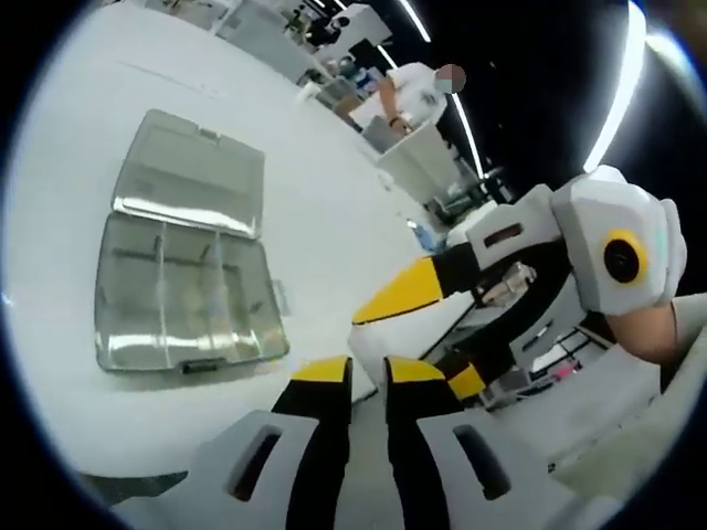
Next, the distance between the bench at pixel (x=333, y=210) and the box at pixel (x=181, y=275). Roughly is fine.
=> ~0.38 m
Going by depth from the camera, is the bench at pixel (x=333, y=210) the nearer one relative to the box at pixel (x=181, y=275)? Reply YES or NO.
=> NO
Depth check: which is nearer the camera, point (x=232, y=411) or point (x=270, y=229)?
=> point (x=232, y=411)
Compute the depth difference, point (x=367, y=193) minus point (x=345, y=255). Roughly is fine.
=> ~0.33 m
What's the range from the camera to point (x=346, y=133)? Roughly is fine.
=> ~1.08 m
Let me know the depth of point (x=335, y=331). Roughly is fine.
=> ~0.32 m
